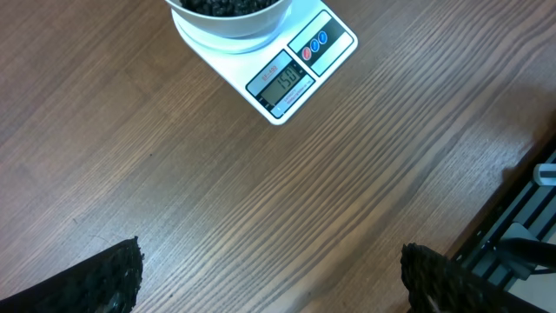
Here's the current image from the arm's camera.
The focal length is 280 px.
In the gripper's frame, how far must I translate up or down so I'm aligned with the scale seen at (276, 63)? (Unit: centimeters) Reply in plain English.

The up/down offset of the scale seen at (276, 63) from the tool axis, in the gripper's own frame, is 2.5 cm up.

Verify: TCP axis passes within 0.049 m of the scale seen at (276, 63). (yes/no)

yes

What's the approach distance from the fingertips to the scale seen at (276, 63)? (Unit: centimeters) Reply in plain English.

The forward distance from the fingertips along the approach axis to the scale seen at (276, 63) is 27.6 cm.

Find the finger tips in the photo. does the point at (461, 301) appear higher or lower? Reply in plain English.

The point at (461, 301) is lower in the photo.

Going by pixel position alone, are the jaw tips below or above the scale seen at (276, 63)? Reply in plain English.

The jaw tips appear below the scale seen at (276, 63) in the picture.

